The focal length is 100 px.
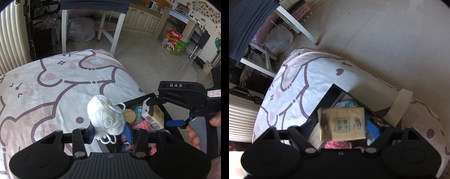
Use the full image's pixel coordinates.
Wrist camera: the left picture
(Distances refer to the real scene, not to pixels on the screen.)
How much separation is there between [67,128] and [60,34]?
80.0cm

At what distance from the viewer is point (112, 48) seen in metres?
0.67

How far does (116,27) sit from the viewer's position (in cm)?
54.0

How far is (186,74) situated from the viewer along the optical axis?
104.0 cm

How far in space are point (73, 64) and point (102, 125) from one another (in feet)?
1.16

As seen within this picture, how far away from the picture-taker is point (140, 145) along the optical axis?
7.1 cm

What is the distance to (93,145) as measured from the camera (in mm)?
239

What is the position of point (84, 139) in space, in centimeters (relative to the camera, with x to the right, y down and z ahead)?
(-2.6, 4.0, 9.8)

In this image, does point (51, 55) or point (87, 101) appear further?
point (51, 55)

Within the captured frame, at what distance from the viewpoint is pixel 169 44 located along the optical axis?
4.083 feet

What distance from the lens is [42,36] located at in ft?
1.55

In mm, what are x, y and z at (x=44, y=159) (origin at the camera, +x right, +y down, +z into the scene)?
(-41, 37, 47)

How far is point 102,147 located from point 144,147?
0.563ft

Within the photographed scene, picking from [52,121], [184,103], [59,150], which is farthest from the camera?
[52,121]

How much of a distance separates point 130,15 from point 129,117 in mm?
1623

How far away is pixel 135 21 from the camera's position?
126.6cm

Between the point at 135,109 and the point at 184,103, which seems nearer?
the point at 184,103

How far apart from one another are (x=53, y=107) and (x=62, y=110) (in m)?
0.03

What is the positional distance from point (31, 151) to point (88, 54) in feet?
1.55

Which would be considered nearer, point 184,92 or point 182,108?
point 184,92

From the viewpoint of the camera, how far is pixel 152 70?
82.0cm

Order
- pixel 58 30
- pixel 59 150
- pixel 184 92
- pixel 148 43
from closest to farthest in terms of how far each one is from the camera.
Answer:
pixel 59 150 → pixel 184 92 → pixel 58 30 → pixel 148 43

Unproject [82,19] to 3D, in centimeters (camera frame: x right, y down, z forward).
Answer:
(-26.4, -78.4, 74.5)
